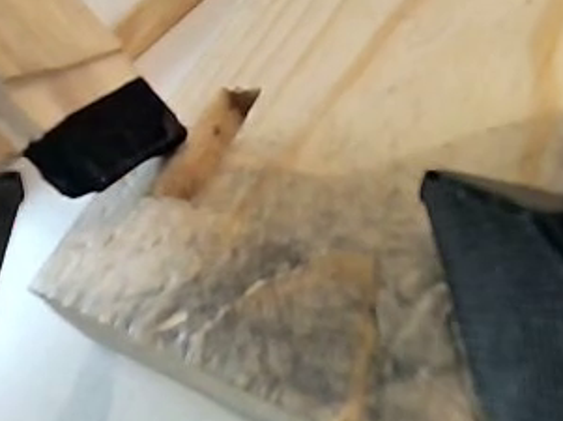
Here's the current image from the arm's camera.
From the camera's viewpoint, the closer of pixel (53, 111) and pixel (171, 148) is pixel (53, 111).
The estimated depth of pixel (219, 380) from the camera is 105 mm.
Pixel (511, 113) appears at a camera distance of 113 mm.
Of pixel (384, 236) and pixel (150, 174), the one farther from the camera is pixel (150, 174).
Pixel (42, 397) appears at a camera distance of 136 mm.
